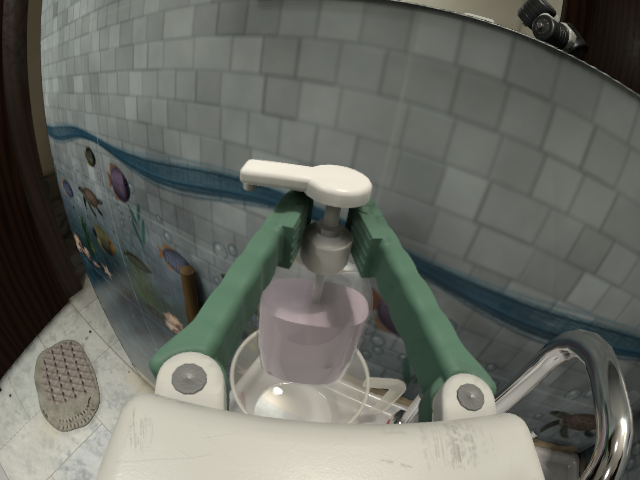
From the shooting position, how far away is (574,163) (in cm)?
14.4

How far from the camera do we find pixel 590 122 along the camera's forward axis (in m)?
0.126

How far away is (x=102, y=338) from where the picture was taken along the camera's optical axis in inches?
47.41

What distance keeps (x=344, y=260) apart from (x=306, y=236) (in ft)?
0.080

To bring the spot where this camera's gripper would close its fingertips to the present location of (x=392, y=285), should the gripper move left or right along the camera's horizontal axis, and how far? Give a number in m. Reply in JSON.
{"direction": "right", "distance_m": 0.026}

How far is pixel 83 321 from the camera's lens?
1.246 m

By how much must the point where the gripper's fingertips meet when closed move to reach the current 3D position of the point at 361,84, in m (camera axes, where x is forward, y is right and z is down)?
(0.012, 0.024, -0.094)

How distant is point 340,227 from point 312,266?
1.02 inches

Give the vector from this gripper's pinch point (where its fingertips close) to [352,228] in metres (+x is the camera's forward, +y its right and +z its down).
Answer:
(-0.011, 0.013, 0.008)

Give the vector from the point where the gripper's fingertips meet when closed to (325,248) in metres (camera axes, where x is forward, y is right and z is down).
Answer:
(-0.024, -0.002, 0.018)

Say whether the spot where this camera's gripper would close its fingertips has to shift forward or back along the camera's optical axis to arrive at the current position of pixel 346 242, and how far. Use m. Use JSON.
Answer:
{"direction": "back", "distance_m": 0.018}

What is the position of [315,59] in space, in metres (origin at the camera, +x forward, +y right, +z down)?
(0.192, -0.003, -0.132)

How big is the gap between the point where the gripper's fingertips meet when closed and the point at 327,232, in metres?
0.024

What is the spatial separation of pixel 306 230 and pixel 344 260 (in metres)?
0.026

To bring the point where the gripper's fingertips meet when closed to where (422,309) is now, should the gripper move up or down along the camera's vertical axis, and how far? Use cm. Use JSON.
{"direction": "down", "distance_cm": 4.0}

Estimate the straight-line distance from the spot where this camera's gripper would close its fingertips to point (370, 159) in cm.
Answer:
6.6

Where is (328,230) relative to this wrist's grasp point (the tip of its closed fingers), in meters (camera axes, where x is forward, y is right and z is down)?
(-0.021, -0.001, 0.009)

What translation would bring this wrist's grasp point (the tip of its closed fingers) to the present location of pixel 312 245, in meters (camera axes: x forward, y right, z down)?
(-0.022, -0.009, 0.017)

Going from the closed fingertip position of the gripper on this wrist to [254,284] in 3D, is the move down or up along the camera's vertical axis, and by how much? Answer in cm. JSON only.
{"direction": "down", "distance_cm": 3.1}

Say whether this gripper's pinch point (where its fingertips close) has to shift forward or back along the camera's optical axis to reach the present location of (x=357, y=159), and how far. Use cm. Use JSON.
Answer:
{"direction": "forward", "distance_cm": 4.1}
